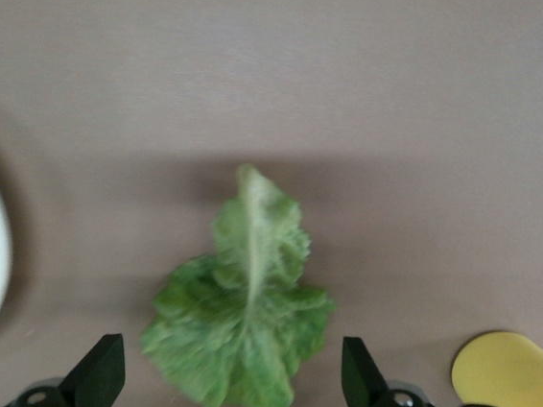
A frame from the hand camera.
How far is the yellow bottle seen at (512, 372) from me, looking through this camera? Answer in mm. That's 228 millimetres.
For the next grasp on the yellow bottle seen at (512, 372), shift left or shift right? Right!
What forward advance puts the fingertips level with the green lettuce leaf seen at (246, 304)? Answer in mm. 75 millimetres along the approach axis.
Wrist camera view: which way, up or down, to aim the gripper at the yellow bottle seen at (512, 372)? Go down to aim at the yellow bottle seen at (512, 372).
